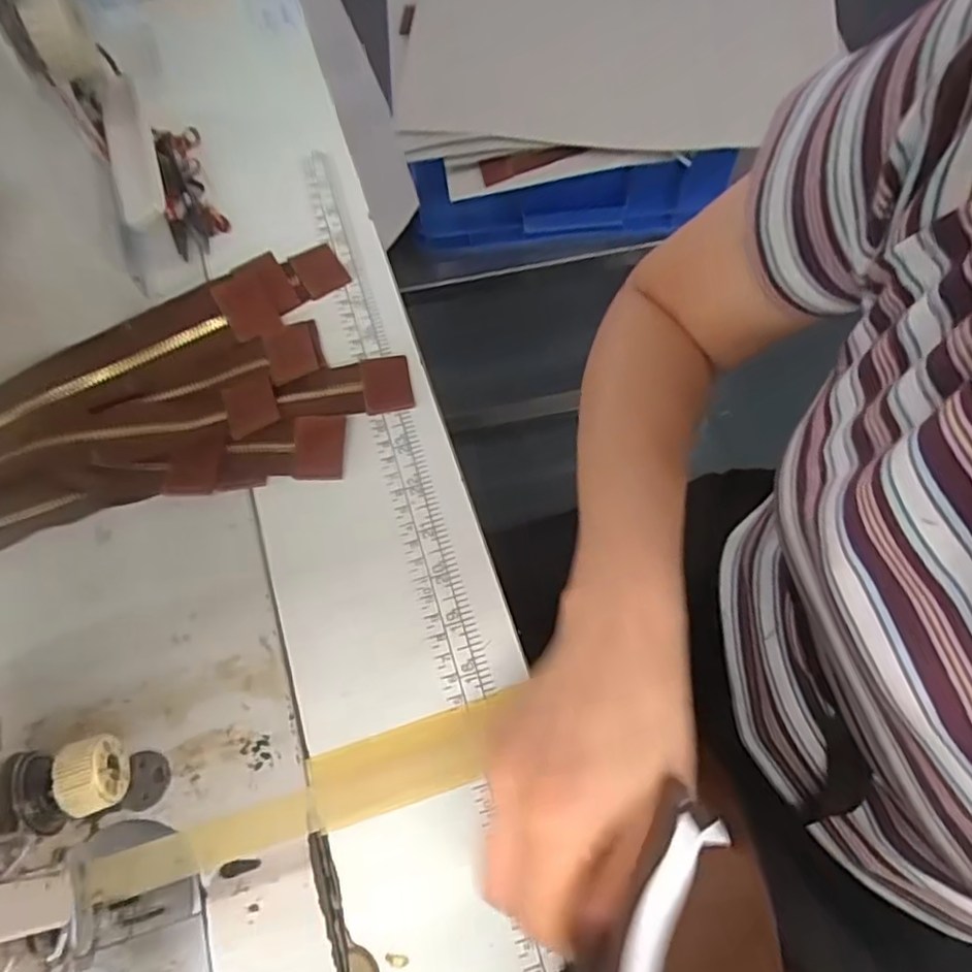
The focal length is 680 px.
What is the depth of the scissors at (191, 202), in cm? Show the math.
Edge pixels: (163, 130), (206, 254)
Actual span across the view ≈ 8.2 cm
Apparent span = √((206 - 163)² + (254 - 130)²) = 131 px
Distance = focal length × actual span / apparent span = 680 × 8.2 / 131 = 42.6 cm
